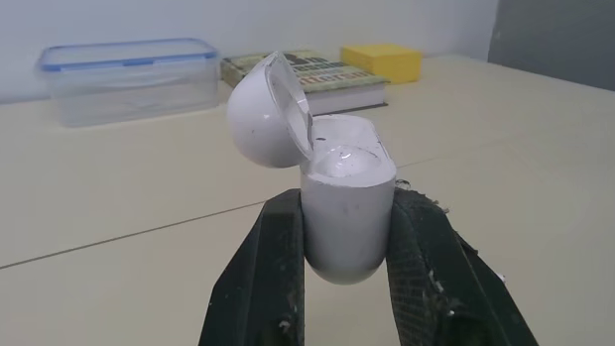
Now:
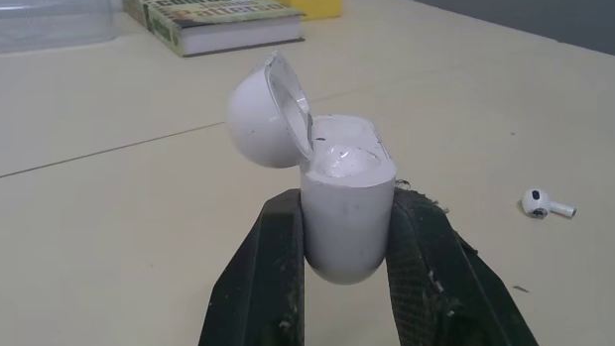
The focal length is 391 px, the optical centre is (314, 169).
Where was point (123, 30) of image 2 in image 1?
[223, 97]
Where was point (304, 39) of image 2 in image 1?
[387, 104]
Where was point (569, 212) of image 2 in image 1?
out of view
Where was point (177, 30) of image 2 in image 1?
hidden
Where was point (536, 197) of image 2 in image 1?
out of view
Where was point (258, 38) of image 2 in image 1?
[345, 104]
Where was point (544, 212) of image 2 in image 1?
out of view
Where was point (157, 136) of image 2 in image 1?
[263, 196]
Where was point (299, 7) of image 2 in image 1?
[380, 73]
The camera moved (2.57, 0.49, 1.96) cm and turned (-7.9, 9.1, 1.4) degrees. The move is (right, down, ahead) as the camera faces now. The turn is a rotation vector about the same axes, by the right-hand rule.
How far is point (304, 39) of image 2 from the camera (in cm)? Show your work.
Same point in image 1: (387, 104)
Lens distortion: small
Without the rotation = (387, 104) rotated by (7.9, -9.1, -1.4) degrees = (323, 47)
Disparity in x = 323 - 304 = 19 px
Pixels from centre = 323 - 314 = 9 px
Depth = (focal length · move right - pixels from centre · move ahead) / disparity = (391 · 2.57 - 9 · 1.96) / 19 = (1004.87 - 17.64) / 19 = 987.23 / 19 = 52.0 cm
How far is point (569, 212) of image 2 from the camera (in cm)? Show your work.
Same point in image 1: out of view, so can't triangulate
Estimated depth ≈ 24.6 cm
